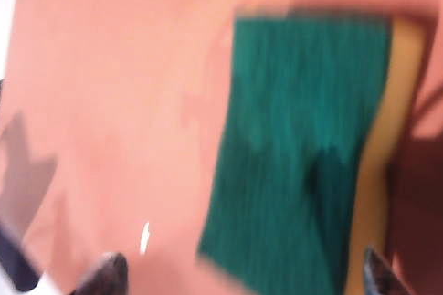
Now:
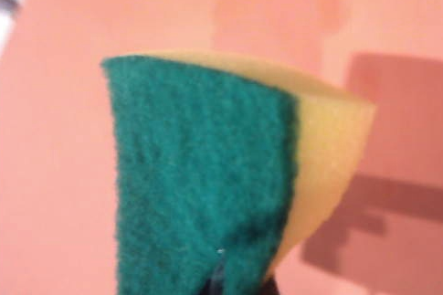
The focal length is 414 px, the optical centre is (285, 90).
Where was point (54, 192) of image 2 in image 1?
[84, 37]
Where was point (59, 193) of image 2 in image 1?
[88, 36]
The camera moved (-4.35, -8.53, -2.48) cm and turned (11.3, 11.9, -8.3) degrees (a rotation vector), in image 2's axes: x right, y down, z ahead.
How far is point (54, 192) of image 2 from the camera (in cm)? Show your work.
Match in image 1: (84, 37)
Lens distortion: small
Corrected for the turn = (84, 37) rotated by (-11.3, -11.9, 8.3) degrees = (-27, 79)
Disparity in y = 79 − 192 = -113 px
Pixels from centre = 79 − 90 = -11 px
Depth = (focal length × move down − pixels from centre × move ahead) / disparity = (414 × (-8.53) − (-11) × (-2.48)) / (-113) = (-3531.42 − 27.28) / (-113) = -3558.7 / (-113) = 31.5 cm
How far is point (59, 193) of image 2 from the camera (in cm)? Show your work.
Match in image 1: (88, 36)
Lens distortion: small
Corrected for the turn = (88, 36) rotated by (-11.3, -11.9, 8.3) degrees = (-21, 78)
Disparity in y = 78 − 193 = -115 px
Pixels from centre = 78 − 90 = -12 px
Depth = (focal length × move down − pixels from centre × move ahead) / disparity = (414 × (-8.53) − (-12) × (-2.48)) / (-115) = (-3531.42 − 29.76) / (-115) = -3561.18 / (-115) = 31.0 cm
